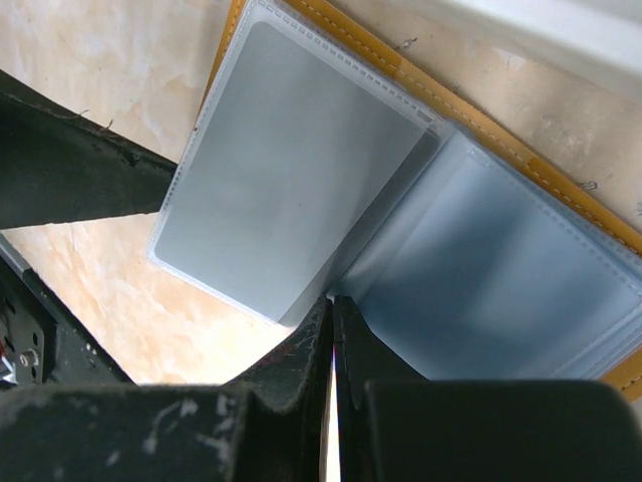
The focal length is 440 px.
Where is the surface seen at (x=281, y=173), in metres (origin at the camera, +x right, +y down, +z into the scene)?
(-0.011, -0.019, 0.121)

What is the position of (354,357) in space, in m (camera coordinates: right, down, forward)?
(0.007, 0.024, 0.089)

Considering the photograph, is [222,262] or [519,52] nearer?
[519,52]

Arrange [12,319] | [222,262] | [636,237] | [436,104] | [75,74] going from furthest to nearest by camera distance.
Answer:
[12,319] > [75,74] > [222,262] > [436,104] > [636,237]

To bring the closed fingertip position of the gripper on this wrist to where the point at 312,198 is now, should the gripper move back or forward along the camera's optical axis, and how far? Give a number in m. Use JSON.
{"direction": "back", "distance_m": 0.026}

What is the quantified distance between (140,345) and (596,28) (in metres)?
0.250

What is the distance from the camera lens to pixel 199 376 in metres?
0.223

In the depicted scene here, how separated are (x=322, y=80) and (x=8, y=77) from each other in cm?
8.6

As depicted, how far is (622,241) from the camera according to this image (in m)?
0.099

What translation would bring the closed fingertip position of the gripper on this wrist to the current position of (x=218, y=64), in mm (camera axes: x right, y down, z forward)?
(-43, -86, 14)

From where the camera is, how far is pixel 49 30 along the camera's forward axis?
223 millimetres

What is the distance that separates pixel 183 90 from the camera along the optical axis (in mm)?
177

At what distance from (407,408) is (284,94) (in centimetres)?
9.3

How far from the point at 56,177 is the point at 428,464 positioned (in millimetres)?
138

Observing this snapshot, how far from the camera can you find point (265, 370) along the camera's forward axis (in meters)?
0.084

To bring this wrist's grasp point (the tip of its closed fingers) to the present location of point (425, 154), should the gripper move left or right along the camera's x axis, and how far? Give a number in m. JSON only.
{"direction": "right", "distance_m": 0.022}

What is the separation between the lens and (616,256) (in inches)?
3.71

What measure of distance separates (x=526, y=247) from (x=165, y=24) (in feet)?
0.518

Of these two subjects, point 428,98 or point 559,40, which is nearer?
point 559,40

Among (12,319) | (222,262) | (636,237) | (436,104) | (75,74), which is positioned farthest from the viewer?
(12,319)

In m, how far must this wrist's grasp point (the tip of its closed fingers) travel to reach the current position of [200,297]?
0.084

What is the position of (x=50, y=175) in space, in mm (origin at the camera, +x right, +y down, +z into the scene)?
(-79, -19, 132)

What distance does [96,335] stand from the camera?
0.280 metres

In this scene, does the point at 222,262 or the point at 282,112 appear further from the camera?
the point at 222,262

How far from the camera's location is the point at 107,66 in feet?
0.664

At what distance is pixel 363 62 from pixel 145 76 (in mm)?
121

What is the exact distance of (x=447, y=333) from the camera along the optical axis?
0.395ft
